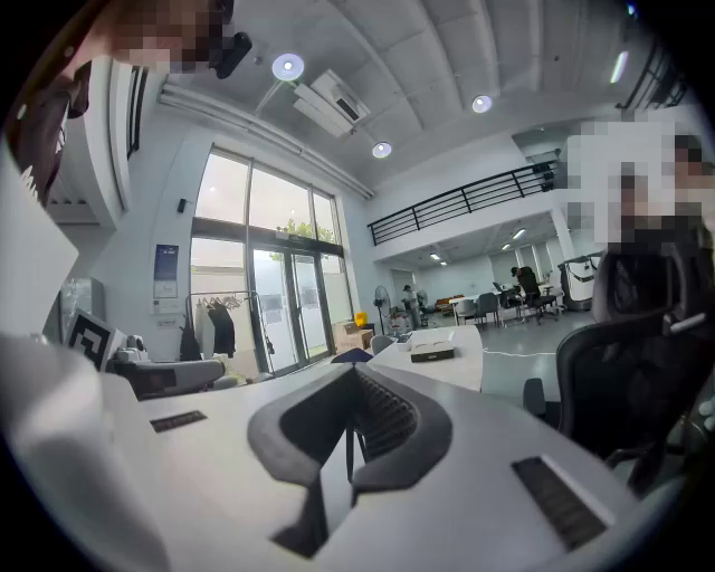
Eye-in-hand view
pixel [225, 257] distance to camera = 228 cm
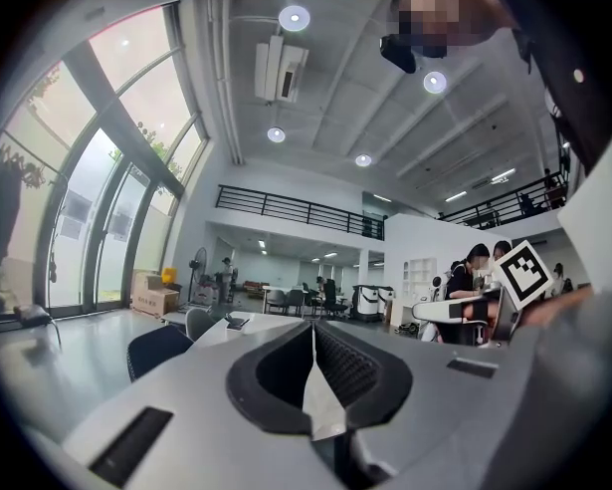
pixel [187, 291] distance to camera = 310 cm
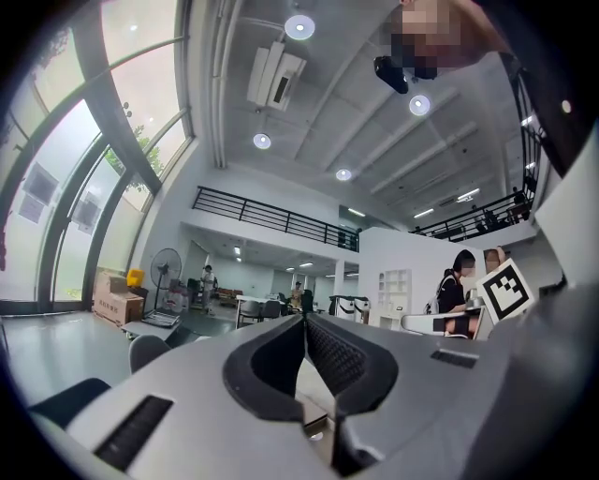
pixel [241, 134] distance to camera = 395 cm
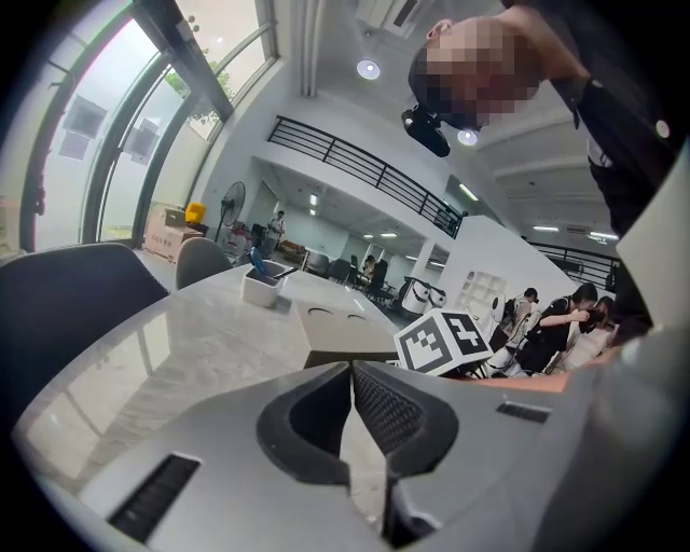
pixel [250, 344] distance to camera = 25 cm
